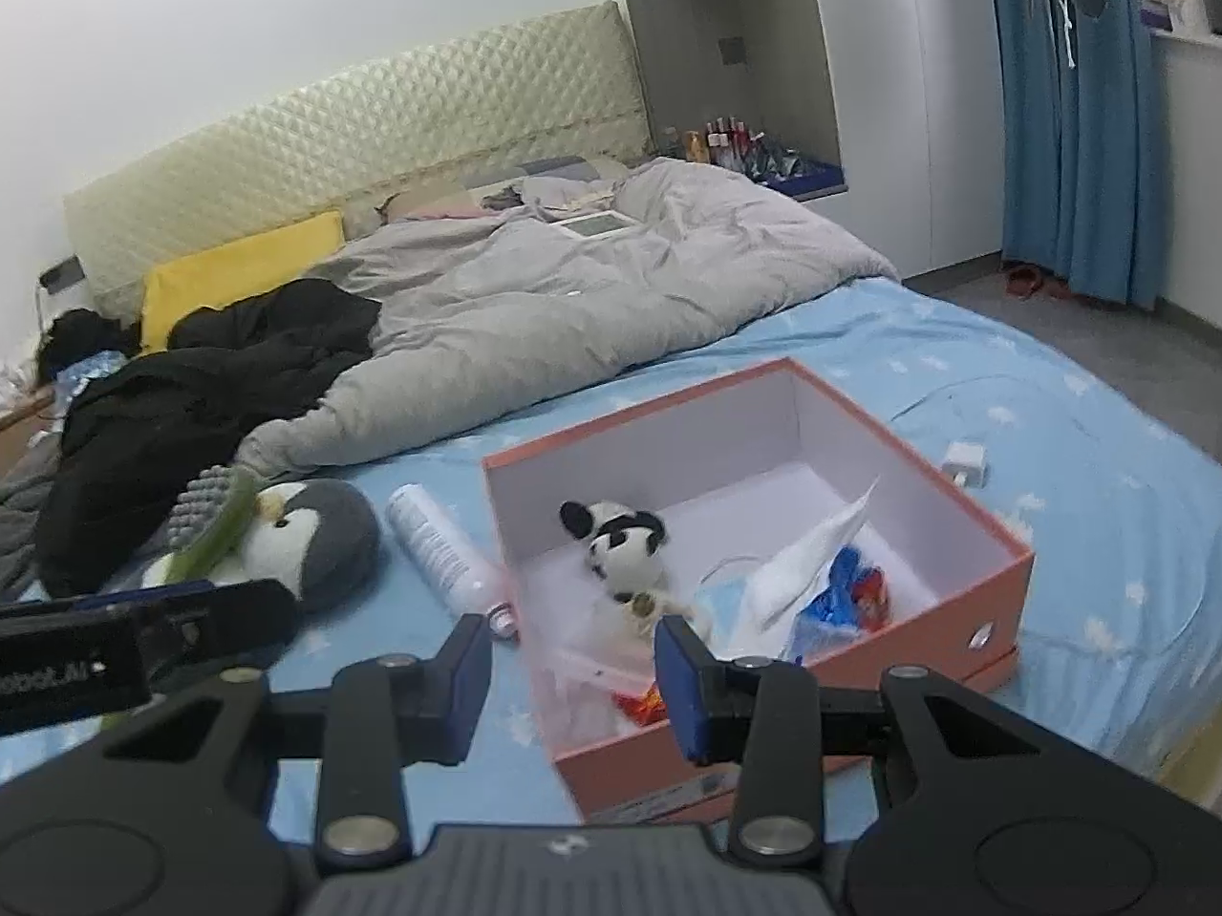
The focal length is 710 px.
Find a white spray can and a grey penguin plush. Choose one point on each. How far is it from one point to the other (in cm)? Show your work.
White spray can: pixel (441, 545), depth ≈ 63.9 cm
Grey penguin plush: pixel (303, 531), depth ≈ 64.0 cm
Offset in the image plane ≈ 13.7 cm
Depth offset = 64.0 - 63.9 = 0.1 cm
Total distance = √(offset in the image plane² + depth offset²) = √(13.7² + 0.1²) = 13.7 cm
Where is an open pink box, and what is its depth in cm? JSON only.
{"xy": [924, 483], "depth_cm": 46.7}
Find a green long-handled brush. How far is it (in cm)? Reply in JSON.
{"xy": [207, 521], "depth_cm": 60.4}
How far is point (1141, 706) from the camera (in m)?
0.36
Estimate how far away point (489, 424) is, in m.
0.90
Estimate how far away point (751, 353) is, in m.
0.89
